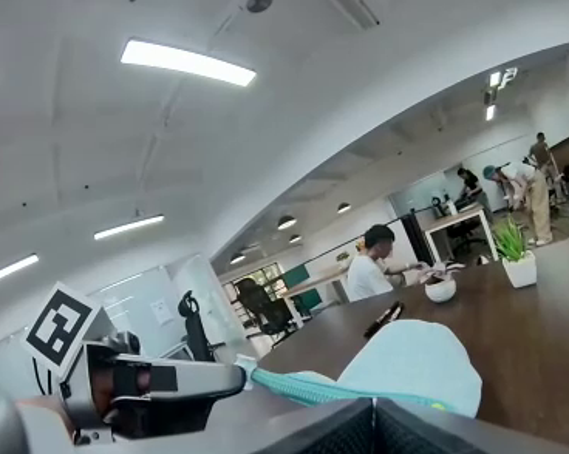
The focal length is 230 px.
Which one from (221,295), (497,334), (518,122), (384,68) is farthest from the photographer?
(221,295)

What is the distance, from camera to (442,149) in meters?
4.13

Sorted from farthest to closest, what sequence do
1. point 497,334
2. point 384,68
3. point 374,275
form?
point 384,68 > point 374,275 > point 497,334

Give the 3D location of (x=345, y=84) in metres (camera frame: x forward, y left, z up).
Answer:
(2.827, -0.636, 1.839)

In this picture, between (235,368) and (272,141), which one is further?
(272,141)

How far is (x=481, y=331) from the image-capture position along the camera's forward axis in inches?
8.10

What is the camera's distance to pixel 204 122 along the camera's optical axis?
3797 millimetres

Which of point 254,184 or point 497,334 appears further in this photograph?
point 254,184

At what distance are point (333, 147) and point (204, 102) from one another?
1919 millimetres

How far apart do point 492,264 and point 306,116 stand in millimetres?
3322

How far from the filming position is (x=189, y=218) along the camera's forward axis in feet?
19.19

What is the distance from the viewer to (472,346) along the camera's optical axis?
19.2 cm

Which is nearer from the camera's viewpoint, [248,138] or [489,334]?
[489,334]

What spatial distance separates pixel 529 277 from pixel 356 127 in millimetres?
2935

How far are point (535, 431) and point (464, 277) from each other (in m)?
0.43

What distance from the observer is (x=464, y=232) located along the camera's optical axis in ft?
10.15

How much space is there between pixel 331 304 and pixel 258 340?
7.315 ft

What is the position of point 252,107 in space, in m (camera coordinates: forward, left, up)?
(3.893, 0.580, 1.907)

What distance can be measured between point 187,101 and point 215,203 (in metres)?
2.18

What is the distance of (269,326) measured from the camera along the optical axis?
2.97m

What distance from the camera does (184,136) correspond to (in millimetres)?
3902

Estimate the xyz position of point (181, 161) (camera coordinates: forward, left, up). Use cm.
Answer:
(444.0, 185.5, 118.8)

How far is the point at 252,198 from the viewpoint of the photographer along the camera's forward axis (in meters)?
4.28
